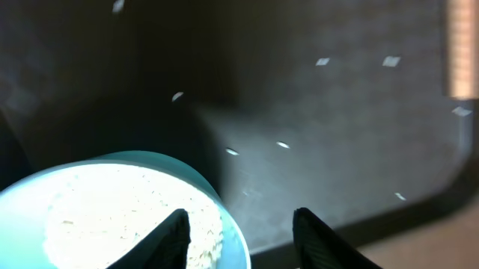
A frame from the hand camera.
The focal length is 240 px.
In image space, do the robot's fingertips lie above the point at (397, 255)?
Yes.
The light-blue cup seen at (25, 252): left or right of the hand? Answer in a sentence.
Relative to the gripper, the light-blue cup seen at (25, 252) is on the left.
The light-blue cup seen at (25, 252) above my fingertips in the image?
No.
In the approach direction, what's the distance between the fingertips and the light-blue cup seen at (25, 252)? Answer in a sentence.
Counting only the direction the gripper points, the light-blue cup seen at (25, 252) is ahead of the jaw tips by 13 millimetres.
